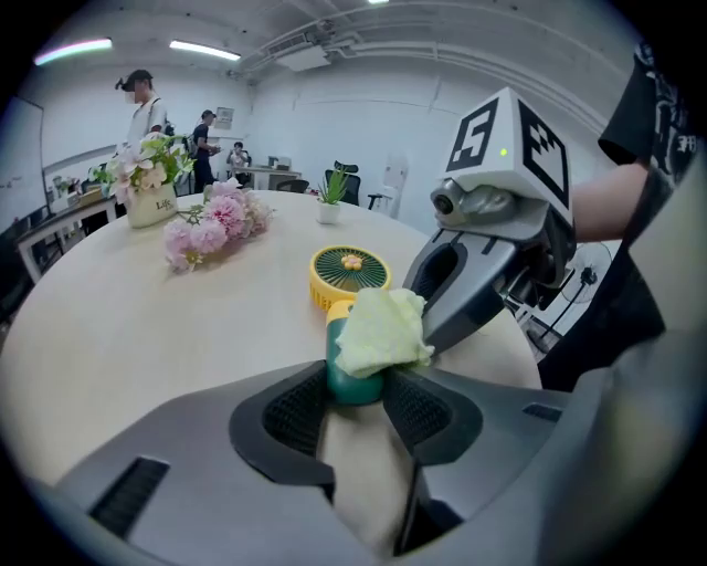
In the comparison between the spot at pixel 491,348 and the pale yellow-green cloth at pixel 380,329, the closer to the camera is the pale yellow-green cloth at pixel 380,329.
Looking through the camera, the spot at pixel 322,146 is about 255.3 cm away.
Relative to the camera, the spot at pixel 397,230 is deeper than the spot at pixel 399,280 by 25.2 cm.
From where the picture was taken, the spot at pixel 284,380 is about 6.8 cm away.
